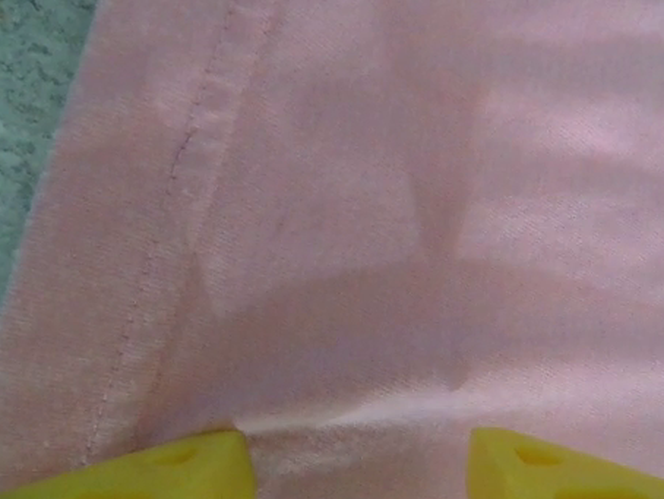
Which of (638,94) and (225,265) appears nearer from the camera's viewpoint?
(225,265)

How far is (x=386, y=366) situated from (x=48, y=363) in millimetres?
53

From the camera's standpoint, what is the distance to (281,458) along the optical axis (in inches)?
3.76

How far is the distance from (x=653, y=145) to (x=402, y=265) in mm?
61

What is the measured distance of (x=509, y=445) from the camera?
3.18 inches

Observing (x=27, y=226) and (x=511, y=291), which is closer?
(x=27, y=226)

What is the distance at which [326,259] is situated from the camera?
0.314 feet

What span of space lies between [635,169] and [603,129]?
0.037 ft

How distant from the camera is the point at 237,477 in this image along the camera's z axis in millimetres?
93

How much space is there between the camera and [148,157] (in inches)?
3.39

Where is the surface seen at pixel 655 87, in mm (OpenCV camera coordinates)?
(66, -33, 115)

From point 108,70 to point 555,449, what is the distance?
84mm

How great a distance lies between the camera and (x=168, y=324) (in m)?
0.089

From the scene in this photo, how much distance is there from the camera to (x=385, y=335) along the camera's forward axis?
0.328 ft

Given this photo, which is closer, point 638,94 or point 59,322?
point 59,322

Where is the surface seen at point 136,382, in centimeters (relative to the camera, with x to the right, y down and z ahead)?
(-3.0, 2.0, 8.8)

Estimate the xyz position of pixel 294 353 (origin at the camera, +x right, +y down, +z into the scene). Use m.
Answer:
(-0.006, 0.017, 0.095)

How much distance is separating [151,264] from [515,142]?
68 millimetres

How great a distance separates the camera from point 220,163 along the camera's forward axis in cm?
8.9

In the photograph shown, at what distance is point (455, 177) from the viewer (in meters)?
0.102

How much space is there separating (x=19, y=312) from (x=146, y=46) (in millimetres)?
43
